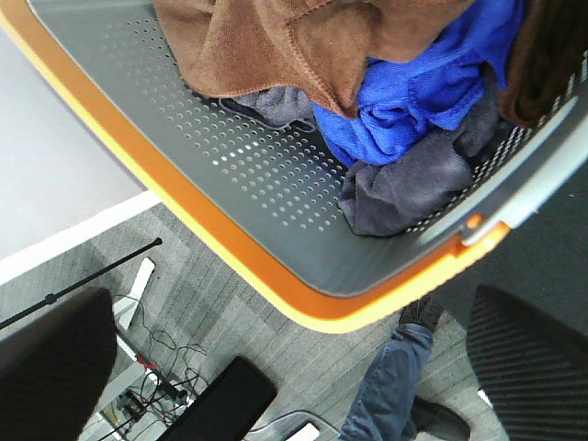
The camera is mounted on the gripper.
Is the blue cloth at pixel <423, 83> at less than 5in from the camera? no
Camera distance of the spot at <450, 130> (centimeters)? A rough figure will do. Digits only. 28
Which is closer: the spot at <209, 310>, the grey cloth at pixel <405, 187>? grey cloth at pixel <405, 187>
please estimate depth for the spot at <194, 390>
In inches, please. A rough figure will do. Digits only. 99
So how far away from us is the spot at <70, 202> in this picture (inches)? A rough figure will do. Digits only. 14
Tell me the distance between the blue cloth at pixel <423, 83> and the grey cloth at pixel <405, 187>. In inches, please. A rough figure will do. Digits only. 3
